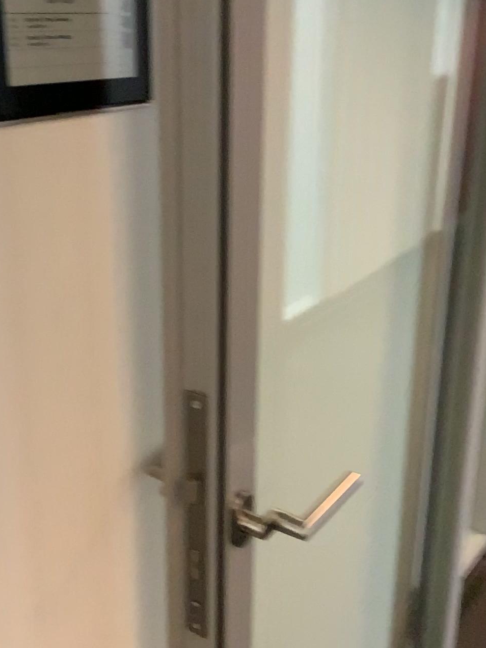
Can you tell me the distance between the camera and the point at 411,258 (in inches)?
60.2

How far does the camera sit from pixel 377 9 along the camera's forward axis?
122 cm

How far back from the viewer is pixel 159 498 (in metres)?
1.15

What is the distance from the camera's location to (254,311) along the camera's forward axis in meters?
1.11

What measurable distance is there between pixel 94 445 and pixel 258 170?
1.25 ft

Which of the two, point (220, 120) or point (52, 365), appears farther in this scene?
point (52, 365)

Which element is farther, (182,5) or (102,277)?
(102,277)

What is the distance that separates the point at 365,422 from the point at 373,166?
1.61 feet

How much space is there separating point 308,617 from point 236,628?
56 cm

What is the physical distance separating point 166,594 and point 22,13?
0.79m

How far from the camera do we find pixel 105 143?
85 centimetres

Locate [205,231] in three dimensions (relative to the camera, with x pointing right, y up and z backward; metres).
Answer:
(-0.04, 0.09, -0.81)

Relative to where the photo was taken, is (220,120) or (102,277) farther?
(102,277)

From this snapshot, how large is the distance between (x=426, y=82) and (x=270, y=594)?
3.02 feet

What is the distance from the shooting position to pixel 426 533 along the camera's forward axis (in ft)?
6.09

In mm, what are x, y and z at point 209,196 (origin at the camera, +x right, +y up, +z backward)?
(-33, 125, -798)

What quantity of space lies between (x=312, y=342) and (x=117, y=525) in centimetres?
45

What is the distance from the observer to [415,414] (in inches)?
67.4

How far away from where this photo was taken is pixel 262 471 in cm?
129

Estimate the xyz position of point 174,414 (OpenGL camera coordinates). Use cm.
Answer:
(-8, -11, -96)

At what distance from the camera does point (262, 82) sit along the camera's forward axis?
822 millimetres
